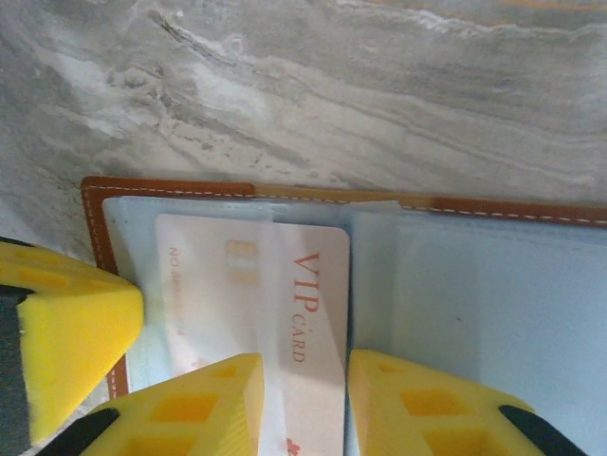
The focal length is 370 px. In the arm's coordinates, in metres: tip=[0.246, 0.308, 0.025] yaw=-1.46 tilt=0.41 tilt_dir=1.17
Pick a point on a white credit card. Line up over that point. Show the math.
White credit card: pixel (249, 287)
Where the gripper would land: (313, 361)
Error right in the picture ≈ -0.017 m
Error up in the picture ≈ 0.019 m
Picture right, in the arm's axes = (cos(yaw), sin(yaw)) = (cos(-1.46), sin(-1.46)) = (0.111, -0.994)
Picture up, in the arm's axes = (-sin(yaw), cos(yaw)) = (0.994, 0.111)
Move = error right · picture right + error up · picture up = -0.017 · (0.111, -0.994) + 0.019 · (0.994, 0.111) = (0.017, 0.019) m
New position = tip + move = (0.246, 0.308) + (0.017, 0.019) = (0.263, 0.327) m
Length of the move = √(0.017² + 0.019²) = 0.025 m
Lined up already (within 0.02 m)? 0.025 ≥ 0.02, so no
